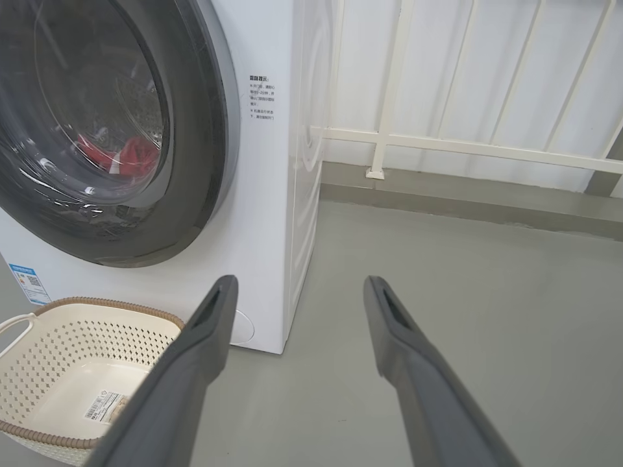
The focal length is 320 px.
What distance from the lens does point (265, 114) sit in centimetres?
39.3

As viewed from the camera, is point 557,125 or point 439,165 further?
point 439,165

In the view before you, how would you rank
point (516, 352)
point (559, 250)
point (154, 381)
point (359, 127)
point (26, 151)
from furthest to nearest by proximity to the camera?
1. point (359, 127)
2. point (559, 250)
3. point (516, 352)
4. point (26, 151)
5. point (154, 381)

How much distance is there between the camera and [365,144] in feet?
4.597

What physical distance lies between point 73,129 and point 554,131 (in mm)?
1445

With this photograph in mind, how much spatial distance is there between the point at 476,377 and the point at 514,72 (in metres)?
1.053

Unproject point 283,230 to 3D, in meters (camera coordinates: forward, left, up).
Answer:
(0.470, 0.042, 0.004)

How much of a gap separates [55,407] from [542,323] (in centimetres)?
106.4

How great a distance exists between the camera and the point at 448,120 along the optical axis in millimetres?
1278

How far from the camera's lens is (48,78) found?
19.31 inches

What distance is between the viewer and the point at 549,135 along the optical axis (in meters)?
1.223

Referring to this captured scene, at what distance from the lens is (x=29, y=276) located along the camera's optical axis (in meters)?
0.622

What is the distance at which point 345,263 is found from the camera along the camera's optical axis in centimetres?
95.0

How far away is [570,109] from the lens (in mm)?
1174

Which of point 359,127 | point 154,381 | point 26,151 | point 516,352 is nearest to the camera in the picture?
point 154,381

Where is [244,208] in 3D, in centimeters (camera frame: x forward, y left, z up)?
(46.1, 9.8, 3.6)

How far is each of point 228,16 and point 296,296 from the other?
0.528 meters

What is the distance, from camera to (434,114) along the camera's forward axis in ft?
4.203

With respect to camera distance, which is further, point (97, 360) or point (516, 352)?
point (516, 352)

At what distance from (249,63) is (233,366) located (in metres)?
0.529

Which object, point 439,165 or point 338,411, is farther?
point 439,165

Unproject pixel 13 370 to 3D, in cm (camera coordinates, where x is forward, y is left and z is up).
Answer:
(46.4, 49.2, -22.5)

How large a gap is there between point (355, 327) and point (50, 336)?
2.012 feet
